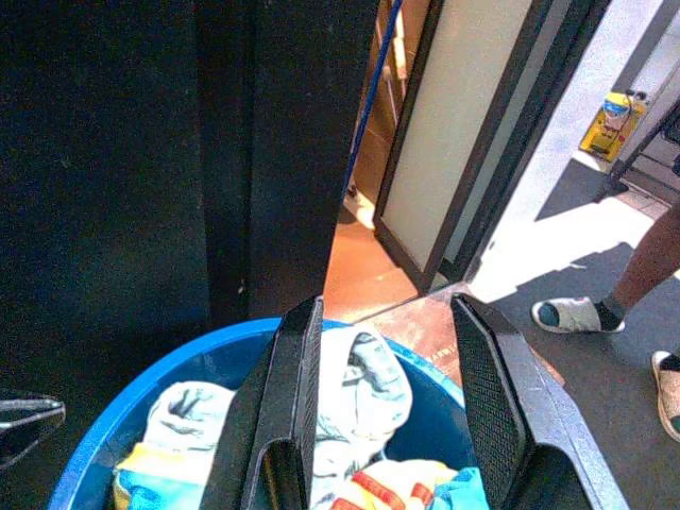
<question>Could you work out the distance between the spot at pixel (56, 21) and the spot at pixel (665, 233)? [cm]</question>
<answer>Somewhere around 124.2 cm.</answer>
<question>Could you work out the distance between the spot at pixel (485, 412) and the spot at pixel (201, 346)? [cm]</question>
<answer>Somewhere around 29.9 cm.</answer>
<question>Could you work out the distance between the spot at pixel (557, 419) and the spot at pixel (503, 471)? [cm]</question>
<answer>Somewhere around 1.4 cm.</answer>
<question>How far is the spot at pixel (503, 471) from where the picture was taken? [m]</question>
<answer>Roughly 0.077 m from the viewpoint.</answer>
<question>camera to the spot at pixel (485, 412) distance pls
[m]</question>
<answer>The spot at pixel (485, 412) sits about 0.087 m away.</answer>
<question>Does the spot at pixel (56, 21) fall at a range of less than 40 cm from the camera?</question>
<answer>Yes</answer>
